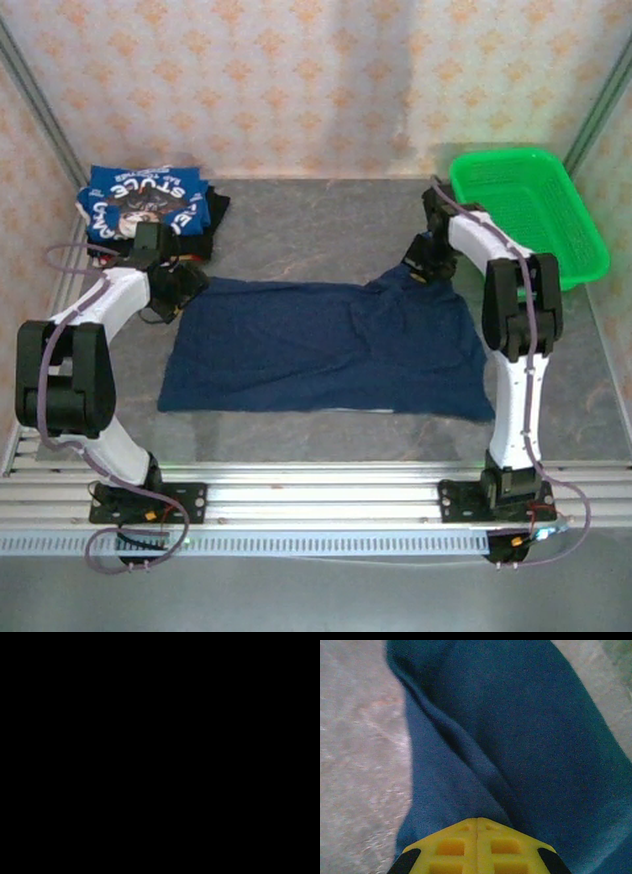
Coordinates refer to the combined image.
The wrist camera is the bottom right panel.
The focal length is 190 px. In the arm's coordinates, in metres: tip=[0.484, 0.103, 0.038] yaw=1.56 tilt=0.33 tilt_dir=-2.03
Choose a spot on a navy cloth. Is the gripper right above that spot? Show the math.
Navy cloth: at (524, 737)
Spot straight below the gripper: (484, 814)
Gap right in the picture ≈ 0.018 m
Gap up in the picture ≈ 0.044 m
Picture right, in the arm's axes = (cos(yaw), sin(yaw)) = (cos(1.56), sin(1.56)) = (0.011, 1.000)
Picture up, in the arm's axes = (-sin(yaw), cos(yaw)) = (-1.000, 0.011)
Move = gap right · picture right + gap up · picture up = 0.018 · (0.011, 1.000) + 0.044 · (-1.000, 0.011) = (-0.044, 0.018) m
Goal = tip + move = (0.484, 0.103) + (-0.044, 0.018) = (0.440, 0.121) m
Length of the move = √((-0.044)² + 0.018²) = 0.048 m
Lined up (within 0.02 m)? 0.048 ≥ 0.02, so no
